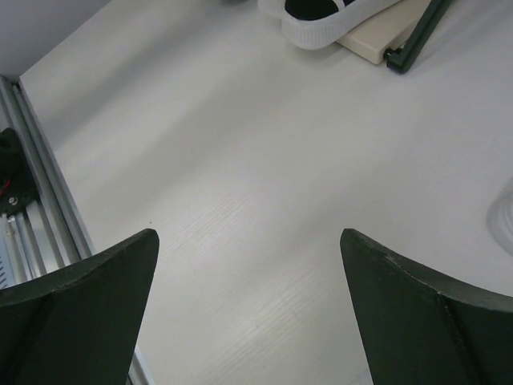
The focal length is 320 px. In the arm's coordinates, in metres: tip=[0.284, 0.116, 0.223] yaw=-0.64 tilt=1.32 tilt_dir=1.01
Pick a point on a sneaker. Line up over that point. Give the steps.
Sneaker: at (314, 24)
Spot straight below the gripper: (305, 294)
Error right in the picture ~ 0.040 m
Error up in the picture ~ 0.303 m
Picture right, in the arm's axes = (cos(yaw), sin(yaw)) = (cos(-0.64), sin(-0.64)) = (0.802, -0.597)
Picture up, in the arm's axes = (-sin(yaw), cos(yaw)) = (0.597, 0.802)
Move = error right * picture right + error up * picture up = 0.040 * (0.802, -0.597) + 0.303 * (0.597, 0.802) = (0.213, 0.219) m
Goal = tip + move = (0.284, 0.116) + (0.213, 0.219) = (0.497, 0.335) m
Distance to move = sqrt(0.213**2 + 0.219**2) = 0.305 m
Lined up already (within 0.02 m)? 0.305 >= 0.02, so no
